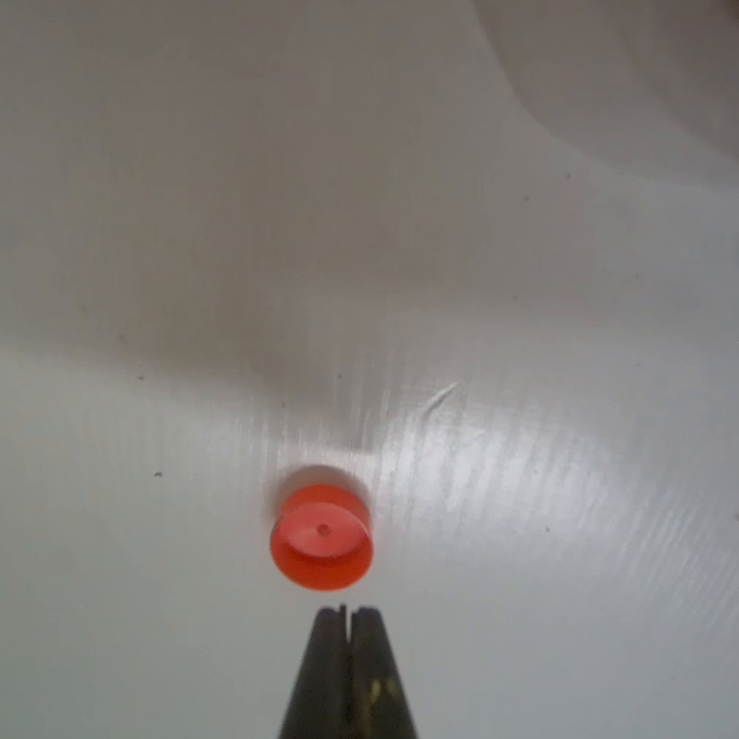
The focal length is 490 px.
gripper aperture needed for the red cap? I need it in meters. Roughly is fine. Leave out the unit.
0.03

